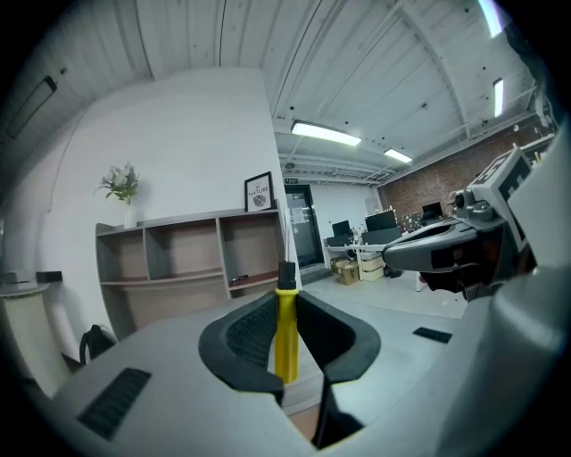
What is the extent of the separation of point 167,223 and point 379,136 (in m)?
3.896

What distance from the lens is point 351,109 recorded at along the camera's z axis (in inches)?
67.28

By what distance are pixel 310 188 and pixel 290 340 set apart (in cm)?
442.1

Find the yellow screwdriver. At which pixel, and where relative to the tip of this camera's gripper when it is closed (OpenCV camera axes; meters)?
[285,335], offset (-0.007, 0.035, -0.018)

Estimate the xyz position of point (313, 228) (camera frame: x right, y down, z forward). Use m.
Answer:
(0.912, 0.063, 4.121)

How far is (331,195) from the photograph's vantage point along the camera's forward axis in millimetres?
4390

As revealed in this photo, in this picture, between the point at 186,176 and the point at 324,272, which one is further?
the point at 324,272

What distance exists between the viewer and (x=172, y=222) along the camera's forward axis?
1.455 feet

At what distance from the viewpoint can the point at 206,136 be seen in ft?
2.169

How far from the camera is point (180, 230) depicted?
0.558m

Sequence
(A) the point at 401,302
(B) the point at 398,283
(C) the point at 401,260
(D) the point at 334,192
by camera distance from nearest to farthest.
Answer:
(C) the point at 401,260 → (A) the point at 401,302 → (B) the point at 398,283 → (D) the point at 334,192

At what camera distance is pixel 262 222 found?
2.278ft

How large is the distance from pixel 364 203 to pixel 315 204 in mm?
2241

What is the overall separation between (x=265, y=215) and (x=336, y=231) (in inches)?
129.28

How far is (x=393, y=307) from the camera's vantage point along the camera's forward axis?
139.6cm

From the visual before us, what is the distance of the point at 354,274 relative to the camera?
9.024 feet

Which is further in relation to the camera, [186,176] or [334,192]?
[334,192]

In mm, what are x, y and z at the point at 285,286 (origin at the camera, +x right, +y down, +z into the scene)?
(1, 47, 103)
